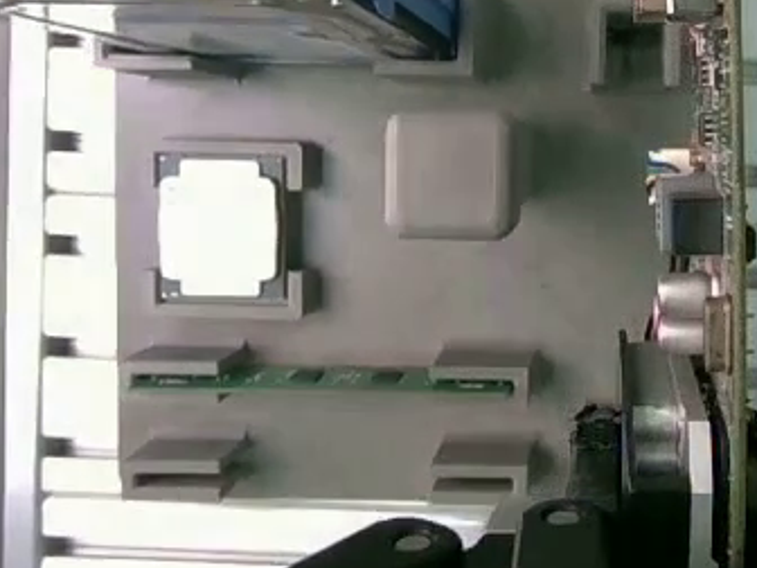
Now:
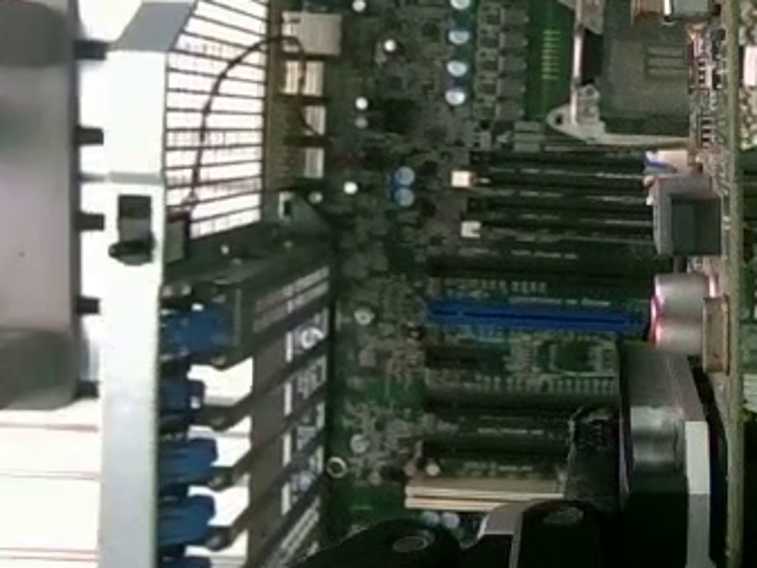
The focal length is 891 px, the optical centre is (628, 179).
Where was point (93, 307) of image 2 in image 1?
hidden
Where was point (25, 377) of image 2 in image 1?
hidden
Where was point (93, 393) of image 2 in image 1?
hidden
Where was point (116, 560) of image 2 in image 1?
out of view
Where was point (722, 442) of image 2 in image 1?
on the gripper
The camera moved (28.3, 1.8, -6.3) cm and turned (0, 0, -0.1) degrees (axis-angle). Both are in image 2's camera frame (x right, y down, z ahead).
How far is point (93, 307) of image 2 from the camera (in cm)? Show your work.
In image 1: hidden, so can't triangulate
Depth ≈ 41.5 cm
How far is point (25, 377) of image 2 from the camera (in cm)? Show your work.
In image 1: hidden, so can't triangulate
Depth ≈ 39.0 cm
